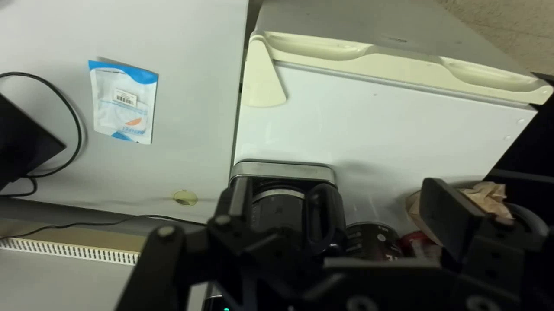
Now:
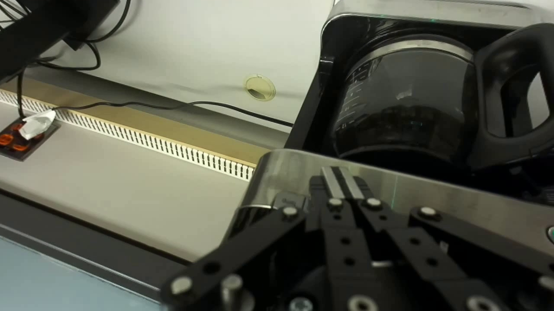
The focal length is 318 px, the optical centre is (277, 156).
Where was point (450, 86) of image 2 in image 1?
[294, 215]
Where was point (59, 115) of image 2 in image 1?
[2, 243]
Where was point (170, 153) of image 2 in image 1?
[112, 260]
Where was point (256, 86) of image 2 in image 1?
[182, 197]
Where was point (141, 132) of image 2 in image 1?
[84, 247]
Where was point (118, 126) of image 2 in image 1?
[61, 245]
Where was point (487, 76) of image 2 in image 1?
[310, 207]
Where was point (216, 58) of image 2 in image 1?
[150, 180]
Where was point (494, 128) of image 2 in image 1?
[312, 235]
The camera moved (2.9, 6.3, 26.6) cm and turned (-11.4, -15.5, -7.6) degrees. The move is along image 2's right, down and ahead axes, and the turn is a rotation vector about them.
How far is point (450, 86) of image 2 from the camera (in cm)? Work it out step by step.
Match in image 1: (294, 215)
Lens distortion: small
Corrected for the turn = (294, 215) rotated by (11.4, 15.5, 7.6) degrees = (378, 160)
Parallax in y = 160 − 86 = 74 px
Pixels from centre = 160 − 156 = 4 px
Depth = (focal length × move down − pixels from centre × move ahead) / parallax = (318 × 6.3 − 4 × 26.6) / 74 = (2003.4 − 106.4) / 74 = 1897 / 74 = 25.6 cm
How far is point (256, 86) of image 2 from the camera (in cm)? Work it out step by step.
Match in image 1: (182, 197)
Lens distortion: small
Corrected for the turn = (182, 197) rotated by (11.4, 15.5, 7.6) degrees = (271, 126)
Parallax in y = 126 − 86 = 40 px
Pixels from centre = 126 − 156 = -30 px
Depth = (focal length × move down − pixels from centre × move ahead) / parallax = (318 × 6.3 − (-30) × 26.6) / 40 = (2003.4 − (-798)) / 40 = 2801.4 / 40 = 70.0 cm
